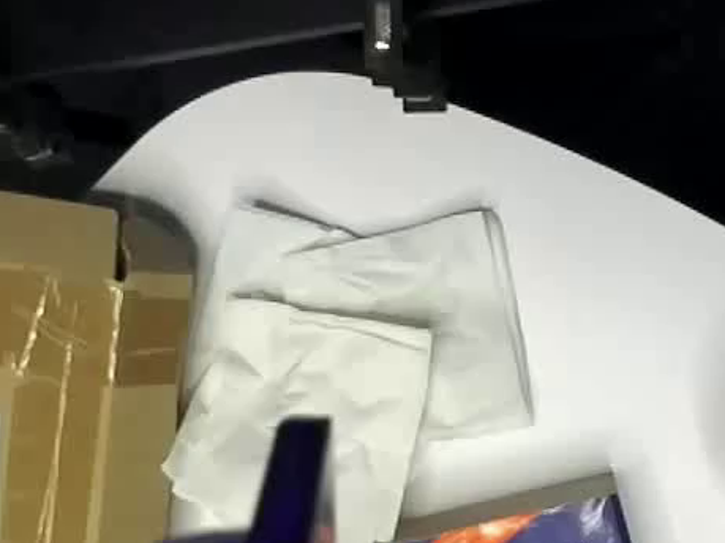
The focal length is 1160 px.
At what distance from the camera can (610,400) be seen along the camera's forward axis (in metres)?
0.638

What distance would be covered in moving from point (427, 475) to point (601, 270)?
152 millimetres

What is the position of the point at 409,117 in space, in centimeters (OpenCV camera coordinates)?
(2.6, -8.4, 63.9)

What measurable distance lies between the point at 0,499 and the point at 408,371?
231 mm

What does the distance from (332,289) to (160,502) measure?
0.158m

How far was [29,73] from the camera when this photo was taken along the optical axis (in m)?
0.559

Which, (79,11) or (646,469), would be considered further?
(646,469)

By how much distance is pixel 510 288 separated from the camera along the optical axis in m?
0.638

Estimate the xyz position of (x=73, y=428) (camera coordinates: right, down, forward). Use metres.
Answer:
(-0.152, 0.083, 0.617)

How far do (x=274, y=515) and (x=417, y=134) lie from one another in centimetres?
52.5

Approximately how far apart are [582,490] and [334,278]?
179 millimetres

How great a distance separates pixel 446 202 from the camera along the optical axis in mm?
641

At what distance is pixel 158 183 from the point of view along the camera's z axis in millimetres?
663

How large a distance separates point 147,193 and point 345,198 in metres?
0.112

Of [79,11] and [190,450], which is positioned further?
[190,450]

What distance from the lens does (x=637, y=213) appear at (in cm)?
62.8

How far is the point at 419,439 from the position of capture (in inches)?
25.67

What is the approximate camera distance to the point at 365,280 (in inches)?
25.31

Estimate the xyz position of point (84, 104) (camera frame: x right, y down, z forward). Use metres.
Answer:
(-0.165, -0.099, 0.707)

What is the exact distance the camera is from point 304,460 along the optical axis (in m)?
0.140
